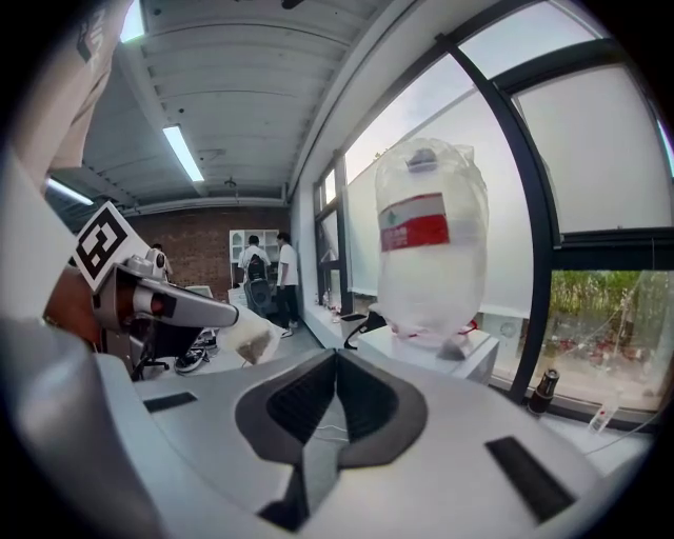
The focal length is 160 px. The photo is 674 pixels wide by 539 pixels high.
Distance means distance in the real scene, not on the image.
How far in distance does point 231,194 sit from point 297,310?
9.865 feet

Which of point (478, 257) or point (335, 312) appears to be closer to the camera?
point (478, 257)

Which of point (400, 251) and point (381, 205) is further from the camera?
point (381, 205)

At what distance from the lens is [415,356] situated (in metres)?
0.30

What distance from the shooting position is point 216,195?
2840 millimetres

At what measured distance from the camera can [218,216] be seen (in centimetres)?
285.2

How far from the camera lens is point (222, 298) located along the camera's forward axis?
2.94 metres

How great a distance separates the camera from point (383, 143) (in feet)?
3.87

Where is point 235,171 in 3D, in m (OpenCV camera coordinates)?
(-1.868, -1.825, 2.299)

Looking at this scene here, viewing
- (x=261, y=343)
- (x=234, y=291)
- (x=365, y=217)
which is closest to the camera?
(x=261, y=343)

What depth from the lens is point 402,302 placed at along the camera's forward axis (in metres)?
0.32

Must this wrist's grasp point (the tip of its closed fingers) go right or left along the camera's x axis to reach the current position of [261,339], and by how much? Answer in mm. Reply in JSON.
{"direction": "left", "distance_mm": 84}

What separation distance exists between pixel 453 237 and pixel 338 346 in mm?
1452

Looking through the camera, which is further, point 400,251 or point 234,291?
point 234,291

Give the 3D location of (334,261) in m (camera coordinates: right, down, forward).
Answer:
(-0.054, -0.133, 2.123)

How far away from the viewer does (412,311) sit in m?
0.31

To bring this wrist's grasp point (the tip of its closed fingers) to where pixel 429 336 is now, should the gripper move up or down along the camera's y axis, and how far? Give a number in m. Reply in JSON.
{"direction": "down", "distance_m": 0.089}

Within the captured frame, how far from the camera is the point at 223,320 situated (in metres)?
0.15

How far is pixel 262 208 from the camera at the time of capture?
3215 millimetres

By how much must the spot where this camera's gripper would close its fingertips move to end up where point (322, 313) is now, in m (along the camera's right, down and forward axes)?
(-0.217, 0.548, 2.126)

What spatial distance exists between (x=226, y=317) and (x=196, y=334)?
1.94 inches

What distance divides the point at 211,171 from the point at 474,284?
3.60 metres

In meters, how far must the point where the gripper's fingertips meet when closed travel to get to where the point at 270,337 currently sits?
0.11

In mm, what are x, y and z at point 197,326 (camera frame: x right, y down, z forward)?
(-143, 57, 125)

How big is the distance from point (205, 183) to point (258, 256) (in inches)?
79.42

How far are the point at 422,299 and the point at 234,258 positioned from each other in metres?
3.37

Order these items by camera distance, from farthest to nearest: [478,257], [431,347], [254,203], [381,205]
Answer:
[254,203] > [381,205] > [431,347] > [478,257]
